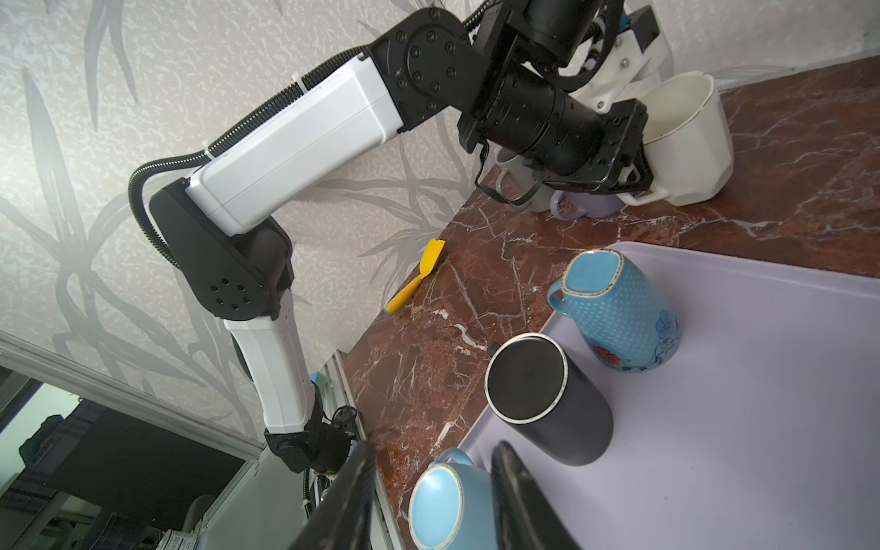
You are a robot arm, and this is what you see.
Q: For pointing straight at the blue flower mug @ <450, 501>, is the needed shift up or down in the camera frame?
A: down
Q: Left/right offset of the black mug @ <542, 396> with respect to the end effector? Roughly is fine.
A: right by 9 cm
Q: left or right of the gripper, the blue flowered mug @ <618, 310>?
A: right
Q: how much do we shift the wrist sideways to center the fingers on the purple tray @ <740, 459>
Roughly is fine.
A: right by 23 cm
Q: How far off is the white mug @ <689, 145> from the fingertips in each gripper direction? Roughly is fine.
A: right by 25 cm, up by 6 cm, forward by 25 cm
Q: Give the lateral move that would center the gripper on the red flower decal @ <606, 356>. Roughly is fine.
A: right by 18 cm
Q: teleop check: sideways distance from claw to the blue flower mug @ <450, 501>? Roughly is fine.
A: right by 2 cm
Q: My hand camera: how far up or down to the purple tray @ <740, 459> from my aim? Roughly is fine.
A: down by 12 cm
